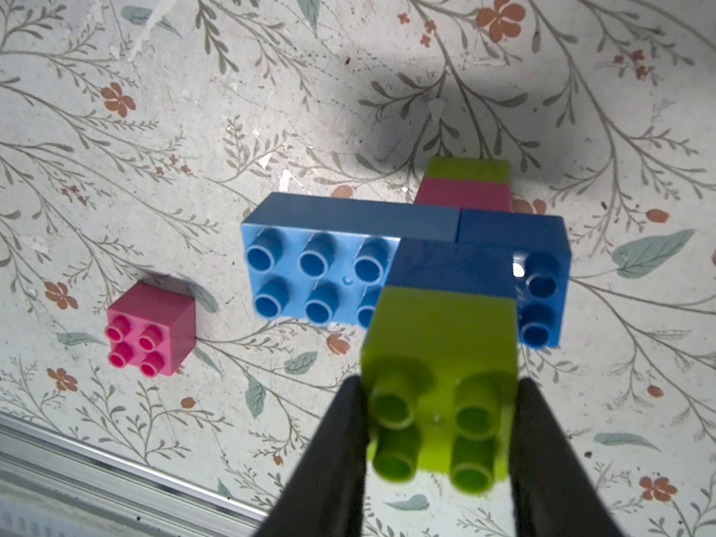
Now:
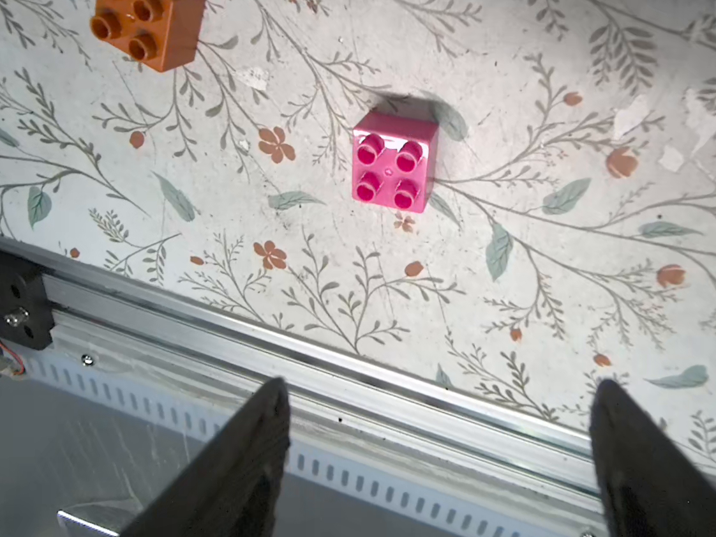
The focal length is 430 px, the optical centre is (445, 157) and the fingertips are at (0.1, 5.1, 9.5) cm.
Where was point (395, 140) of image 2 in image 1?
[141, 322]
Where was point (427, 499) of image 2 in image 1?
out of view
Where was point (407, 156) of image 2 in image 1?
[148, 338]
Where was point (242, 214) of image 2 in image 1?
[35, 344]
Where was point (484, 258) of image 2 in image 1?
[244, 401]
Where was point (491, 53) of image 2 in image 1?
[229, 255]
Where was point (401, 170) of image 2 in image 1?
[143, 348]
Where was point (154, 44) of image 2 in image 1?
out of view
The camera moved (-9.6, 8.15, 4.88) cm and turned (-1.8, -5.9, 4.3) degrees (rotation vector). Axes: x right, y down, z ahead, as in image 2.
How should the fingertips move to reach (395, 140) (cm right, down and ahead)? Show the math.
Same point in image 1: (141, 322)
Lens distortion: small
Without the rotation = (141, 322) rotated by (1.8, 5.9, -4.3) degrees = (218, 316)
Disparity in x = 218 - 395 = -177 px
Pixels from centre = 218 - 445 = -227 px
Depth = (focal length · move right - pixels from centre · move ahead) / disparity = (430 · (-9.6) - (-227) · 4.88) / (-177) = (-4128 - (-1107.76)) / (-177) = -3020.24 / (-177) = 17.1 cm
Right of the camera = (x - centre x) · depth / focal length = (395 - 445) · 17.1 / 430 = -2.0 cm
Down from the camera = (y - centre y) · depth / focal length = (140 - 157) · 17.1 / 430 = -0.7 cm
From the fingertips = (right, down, depth) - fingertips = (-2.0, -0.7, 17.1) - (0.1, 5.1, 9.5) = (-2.1, -5.8, 7.6) cm
Between the fingers? no
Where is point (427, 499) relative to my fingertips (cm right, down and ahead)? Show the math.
Same point in image 1: out of view, so can't triangulate
Depth ≈ 29.1 cm
Right of the camera ≈ -1.2 cm
Down from the camera ≈ 21.7 cm
From the fingertips = (right, down, depth) - fingertips = (-1.2, 21.7, 29.1) - (0.1, 5.1, 9.5) = (-1.3, 16.6, 19.6) cm
Between the fingers? no
